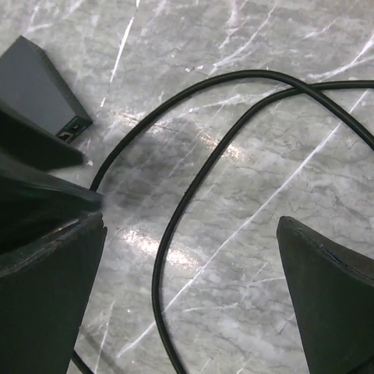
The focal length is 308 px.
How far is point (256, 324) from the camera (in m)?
0.239
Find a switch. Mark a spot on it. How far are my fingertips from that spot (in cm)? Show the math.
Where the fingertips would meet: at (189, 223), depth ≈ 14.9 cm
Switch: at (31, 82), depth ≈ 27.1 cm
Ahead = object depth − fingertip depth = 27.1 − 14.9 = 12.2 cm
Right of the fingertips ≈ -14.6 cm
Down from the fingertips ≈ -11.0 cm
Distance = √(ahead² + right² + down²) = √(12.2² + (-14.6)² + (-11.0)²) = 22.0 cm
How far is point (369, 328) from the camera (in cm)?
6.8
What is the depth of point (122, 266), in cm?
26.9
